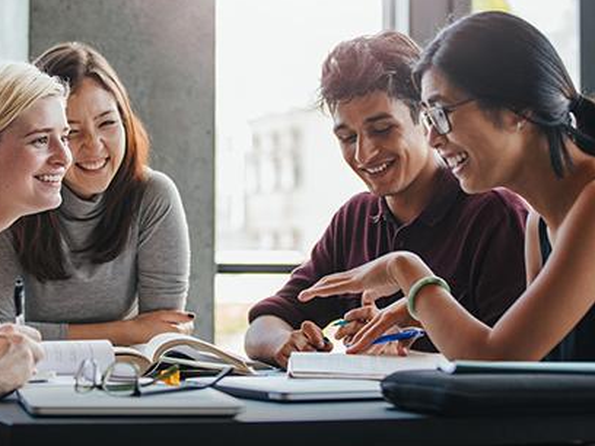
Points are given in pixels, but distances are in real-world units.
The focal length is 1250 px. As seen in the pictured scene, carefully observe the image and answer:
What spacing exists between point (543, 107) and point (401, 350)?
0.52m

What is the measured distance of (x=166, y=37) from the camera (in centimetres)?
416

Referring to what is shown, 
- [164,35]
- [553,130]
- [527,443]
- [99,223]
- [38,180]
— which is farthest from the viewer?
[164,35]

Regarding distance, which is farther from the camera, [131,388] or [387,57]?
[387,57]

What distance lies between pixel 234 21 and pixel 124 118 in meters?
1.51

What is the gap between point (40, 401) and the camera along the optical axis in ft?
4.64

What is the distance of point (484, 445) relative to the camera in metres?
1.48

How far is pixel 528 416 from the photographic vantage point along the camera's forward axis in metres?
1.49

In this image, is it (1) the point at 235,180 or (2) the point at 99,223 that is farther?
(1) the point at 235,180

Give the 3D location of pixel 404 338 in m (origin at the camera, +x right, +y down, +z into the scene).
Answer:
(0.20, 0.22, 2.38)

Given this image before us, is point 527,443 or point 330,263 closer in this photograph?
point 527,443

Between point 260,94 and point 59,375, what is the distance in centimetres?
284

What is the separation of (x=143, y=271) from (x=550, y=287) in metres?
1.51

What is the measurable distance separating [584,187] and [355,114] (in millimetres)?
709

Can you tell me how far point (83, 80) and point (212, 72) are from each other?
3.18 ft

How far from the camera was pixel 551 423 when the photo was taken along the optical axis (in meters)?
1.50

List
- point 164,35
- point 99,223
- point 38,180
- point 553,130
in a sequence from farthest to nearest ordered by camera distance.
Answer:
point 164,35 > point 99,223 > point 38,180 > point 553,130

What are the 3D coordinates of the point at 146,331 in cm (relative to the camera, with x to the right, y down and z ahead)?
(-39, 28, 325)

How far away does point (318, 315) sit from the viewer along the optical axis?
298 centimetres

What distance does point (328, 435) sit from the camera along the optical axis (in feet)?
4.65

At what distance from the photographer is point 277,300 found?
117 inches

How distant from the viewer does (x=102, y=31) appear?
13.4 ft

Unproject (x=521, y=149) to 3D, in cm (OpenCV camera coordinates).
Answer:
(42, -14, 237)
